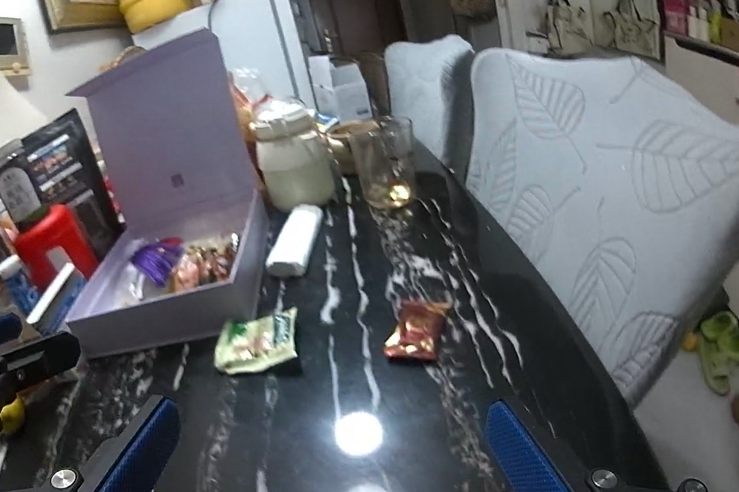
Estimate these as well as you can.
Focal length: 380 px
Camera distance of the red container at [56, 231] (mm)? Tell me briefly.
Looks like 376 mm.
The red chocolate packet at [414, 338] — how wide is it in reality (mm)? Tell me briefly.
36 mm
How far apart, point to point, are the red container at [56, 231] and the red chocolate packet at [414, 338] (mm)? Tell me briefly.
Estimated: 439 mm.
